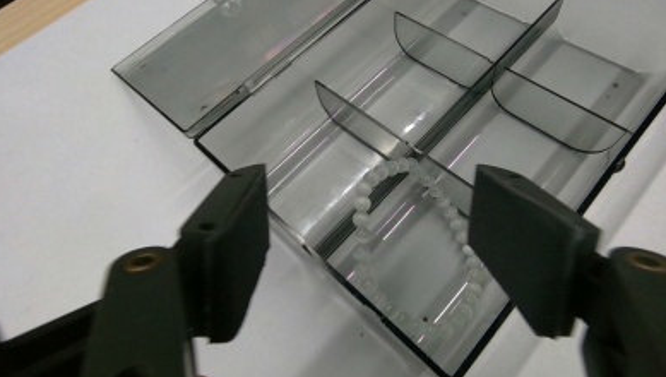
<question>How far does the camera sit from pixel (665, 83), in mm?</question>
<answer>Approximately 177 millimetres.</answer>
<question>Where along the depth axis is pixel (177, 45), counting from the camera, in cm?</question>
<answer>Approximately 23.8 centimetres.</answer>
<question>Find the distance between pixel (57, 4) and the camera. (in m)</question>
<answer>Approximately 0.306 metres.</answer>
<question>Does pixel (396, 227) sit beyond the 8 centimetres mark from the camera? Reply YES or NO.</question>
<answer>YES.</answer>
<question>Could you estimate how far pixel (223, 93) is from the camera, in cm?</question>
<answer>Approximately 21.4 centimetres.</answer>
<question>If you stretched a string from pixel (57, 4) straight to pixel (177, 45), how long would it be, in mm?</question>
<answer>Approximately 153 millimetres.</answer>
